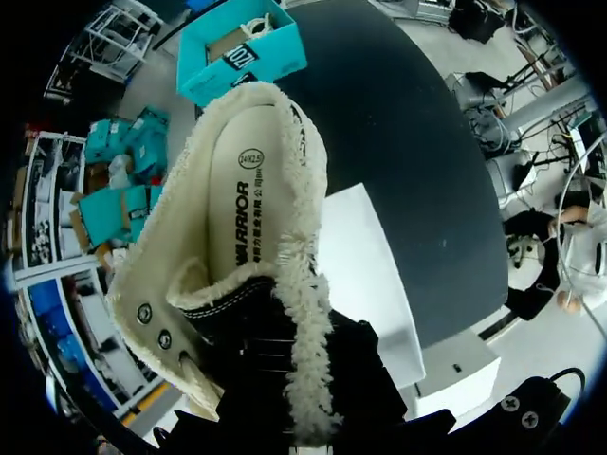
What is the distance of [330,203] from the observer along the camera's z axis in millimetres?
399

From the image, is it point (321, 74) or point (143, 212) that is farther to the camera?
point (143, 212)

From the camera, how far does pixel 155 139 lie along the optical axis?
1166 mm

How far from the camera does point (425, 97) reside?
0.34m

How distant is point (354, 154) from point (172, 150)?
1662mm

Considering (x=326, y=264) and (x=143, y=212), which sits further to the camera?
(x=143, y=212)

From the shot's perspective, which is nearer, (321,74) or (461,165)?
(461,165)

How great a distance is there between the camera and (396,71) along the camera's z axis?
0.34 meters

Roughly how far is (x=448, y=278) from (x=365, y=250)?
215 mm

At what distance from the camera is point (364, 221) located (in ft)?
1.28

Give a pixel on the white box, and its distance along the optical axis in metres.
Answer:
(370, 276), 0.396 metres

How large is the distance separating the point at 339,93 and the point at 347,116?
0.07 metres

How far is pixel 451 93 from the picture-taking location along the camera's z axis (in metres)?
0.32

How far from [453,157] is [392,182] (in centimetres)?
17.6

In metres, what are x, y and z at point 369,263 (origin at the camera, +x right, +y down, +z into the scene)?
(0.124, 0.064, 0.395)

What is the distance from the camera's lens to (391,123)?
14.38 inches

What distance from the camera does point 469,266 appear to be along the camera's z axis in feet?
1.17

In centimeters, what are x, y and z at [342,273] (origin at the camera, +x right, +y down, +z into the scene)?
(7.1, 8.4, 40.6)
